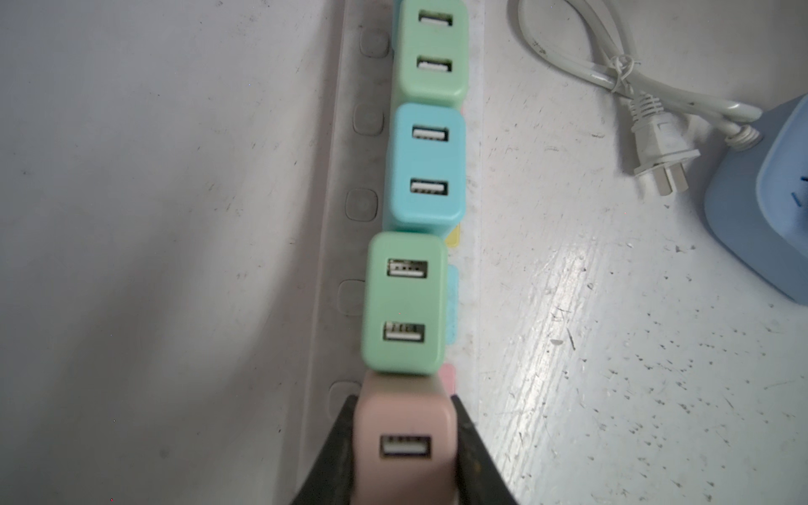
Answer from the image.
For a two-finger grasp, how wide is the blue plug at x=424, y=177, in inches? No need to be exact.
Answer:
I'd put it at 1 in.
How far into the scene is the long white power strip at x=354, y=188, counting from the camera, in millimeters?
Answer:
About 138 mm.
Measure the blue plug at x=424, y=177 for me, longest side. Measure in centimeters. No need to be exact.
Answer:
4 cm end to end.
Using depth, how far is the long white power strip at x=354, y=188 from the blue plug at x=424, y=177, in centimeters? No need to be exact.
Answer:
5 cm or so.
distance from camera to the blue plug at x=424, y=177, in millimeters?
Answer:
Around 93 mm.
